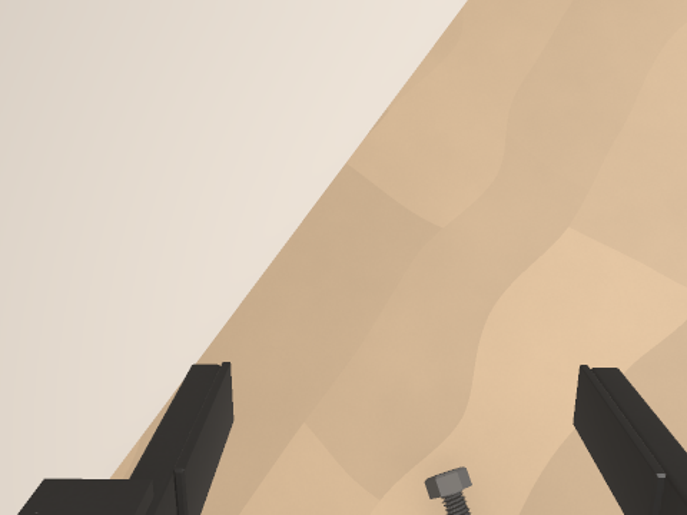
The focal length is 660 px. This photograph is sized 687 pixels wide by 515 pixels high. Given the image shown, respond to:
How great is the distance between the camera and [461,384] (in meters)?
0.226

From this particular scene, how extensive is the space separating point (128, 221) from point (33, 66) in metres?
0.086

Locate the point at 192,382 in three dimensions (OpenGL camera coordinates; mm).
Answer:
(-32, -27, -140)

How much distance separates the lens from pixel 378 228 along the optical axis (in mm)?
246

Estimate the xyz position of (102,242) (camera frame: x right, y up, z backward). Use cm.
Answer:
(-9.3, 0.6, -25.6)

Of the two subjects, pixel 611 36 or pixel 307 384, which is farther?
pixel 611 36

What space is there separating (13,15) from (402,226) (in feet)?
0.649

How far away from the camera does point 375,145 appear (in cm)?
25.6

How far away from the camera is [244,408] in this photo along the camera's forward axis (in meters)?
0.231

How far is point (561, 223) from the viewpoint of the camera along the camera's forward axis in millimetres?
239

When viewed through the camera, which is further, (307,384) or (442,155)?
(442,155)

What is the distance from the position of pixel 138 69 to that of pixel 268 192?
0.267ft

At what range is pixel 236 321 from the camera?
24.1cm

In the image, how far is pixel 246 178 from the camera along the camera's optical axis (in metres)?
0.258

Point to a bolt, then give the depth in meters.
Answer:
[450, 489], 0.205 meters

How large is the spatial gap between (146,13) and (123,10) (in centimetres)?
1.1

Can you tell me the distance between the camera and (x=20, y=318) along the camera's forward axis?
250 millimetres
